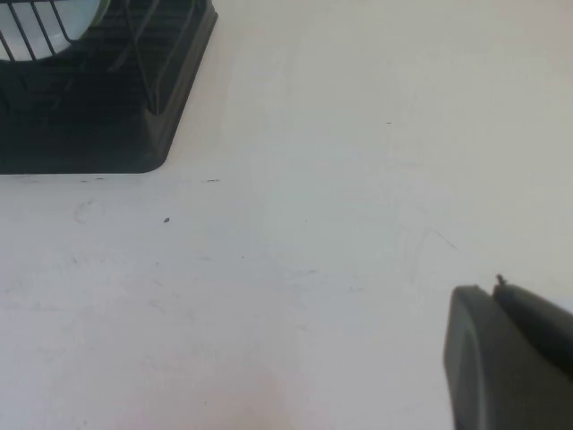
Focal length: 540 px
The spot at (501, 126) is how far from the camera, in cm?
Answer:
approximately 38.6 cm
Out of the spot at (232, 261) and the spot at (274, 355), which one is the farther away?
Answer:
the spot at (232, 261)
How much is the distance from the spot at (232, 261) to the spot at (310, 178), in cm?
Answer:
approximately 8.6 cm
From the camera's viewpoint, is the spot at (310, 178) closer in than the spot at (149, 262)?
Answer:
nope
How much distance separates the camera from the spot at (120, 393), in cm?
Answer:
approximately 24.9 cm
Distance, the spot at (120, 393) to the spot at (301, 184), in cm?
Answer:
approximately 17.1 cm
